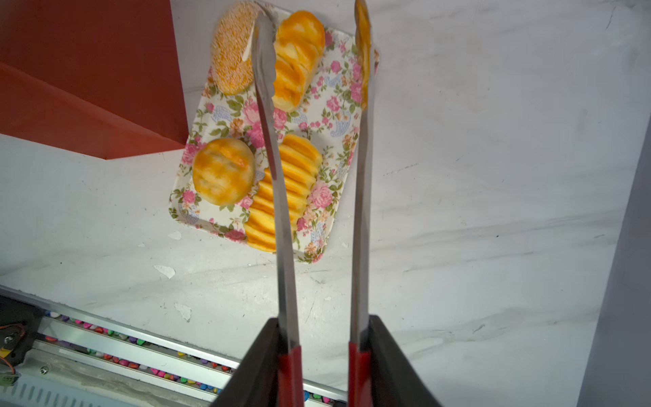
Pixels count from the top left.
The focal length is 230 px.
sideways offset the round bun at (222, 167) vs gripper
Use mm. Answer in JSON. Use signs: + is right. Answer: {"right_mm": -119}
Need the vertical delta between the gripper's pointing axis and the floral tray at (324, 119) in gripper coordinates. Use mm. Answer in JSON. Positive means up. Answer: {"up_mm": 38}
How much further along its pointing direction must the tool tip go to reach the level of the round bun at (222, 167) (mm)? Answer in JSON. Answer: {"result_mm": 194}
Quick check: fingertips to the floral tray, along the approach axis, how far (mm)? Answer in JSON. Answer: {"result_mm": 275}
Sideways move to line up with the floral tray, please. Use mm. Answer in JSON. Use signs: + is right. Answer: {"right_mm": 1}
